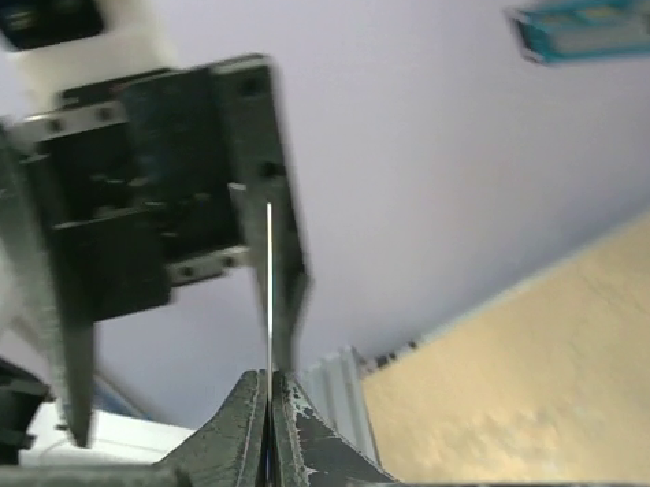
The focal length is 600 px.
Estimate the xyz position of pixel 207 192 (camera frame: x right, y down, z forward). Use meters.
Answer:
(-0.050, -0.021, 0.249)

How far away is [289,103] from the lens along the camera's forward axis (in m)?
0.649

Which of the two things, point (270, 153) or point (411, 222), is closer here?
point (270, 153)

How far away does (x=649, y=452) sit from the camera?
0.480m

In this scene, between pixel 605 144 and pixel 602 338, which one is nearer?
pixel 602 338

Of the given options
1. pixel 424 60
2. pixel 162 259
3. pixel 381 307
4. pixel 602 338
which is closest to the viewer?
pixel 162 259

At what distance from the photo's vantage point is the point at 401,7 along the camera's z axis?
61.7cm

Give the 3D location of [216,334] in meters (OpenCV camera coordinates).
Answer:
(-0.143, 0.120, 0.769)

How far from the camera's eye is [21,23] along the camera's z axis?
0.209m

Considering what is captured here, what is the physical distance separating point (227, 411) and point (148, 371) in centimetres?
73.3

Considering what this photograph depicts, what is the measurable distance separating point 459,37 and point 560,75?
120 mm

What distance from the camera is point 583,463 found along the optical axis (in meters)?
0.504

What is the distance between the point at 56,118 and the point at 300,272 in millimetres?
114

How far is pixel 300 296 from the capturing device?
0.248m

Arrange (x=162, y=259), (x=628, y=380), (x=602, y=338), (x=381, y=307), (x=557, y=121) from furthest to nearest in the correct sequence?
(x=381, y=307), (x=557, y=121), (x=602, y=338), (x=628, y=380), (x=162, y=259)

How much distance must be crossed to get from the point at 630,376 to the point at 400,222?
0.295m

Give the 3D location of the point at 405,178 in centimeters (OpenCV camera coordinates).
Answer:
(9.1, -7.3, 69.8)

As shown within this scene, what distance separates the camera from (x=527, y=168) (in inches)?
27.81

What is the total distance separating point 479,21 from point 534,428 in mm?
406

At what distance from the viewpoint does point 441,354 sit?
0.704 metres

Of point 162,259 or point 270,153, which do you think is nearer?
point 270,153

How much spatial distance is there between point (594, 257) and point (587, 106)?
16.6 centimetres

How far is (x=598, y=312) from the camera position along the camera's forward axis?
620mm
